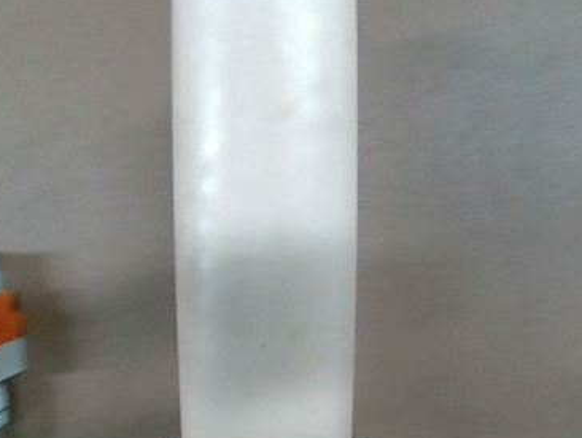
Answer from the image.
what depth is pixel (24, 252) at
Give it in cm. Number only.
25.2
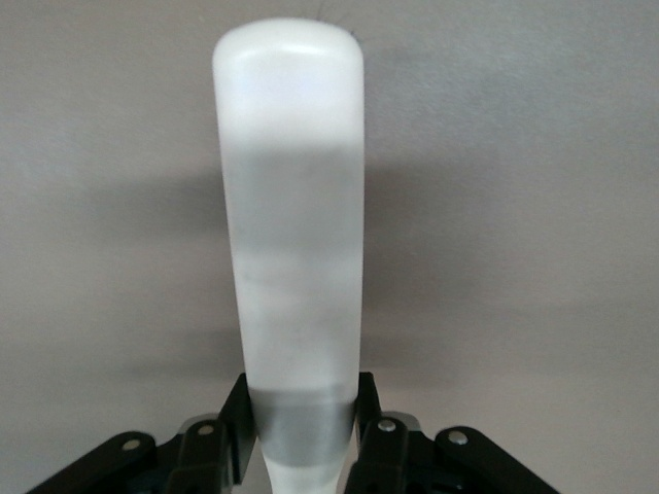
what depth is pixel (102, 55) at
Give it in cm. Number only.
17.2
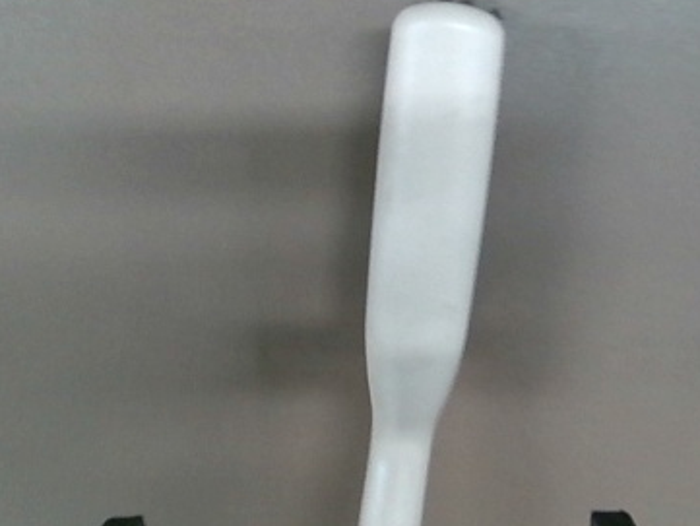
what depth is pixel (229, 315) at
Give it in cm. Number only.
33.8
